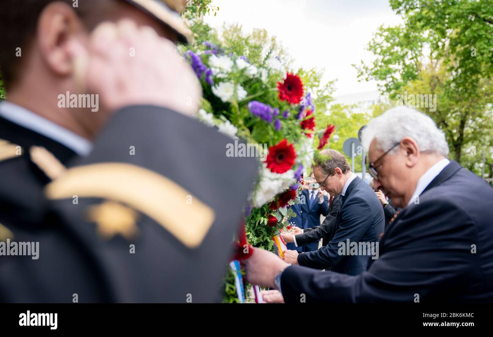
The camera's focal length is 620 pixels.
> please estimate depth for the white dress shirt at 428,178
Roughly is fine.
It's about 1.6 metres away.
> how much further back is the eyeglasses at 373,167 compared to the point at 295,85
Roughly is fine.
Around 0.3 metres, I think.
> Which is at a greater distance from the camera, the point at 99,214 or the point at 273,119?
The point at 273,119, by depth.
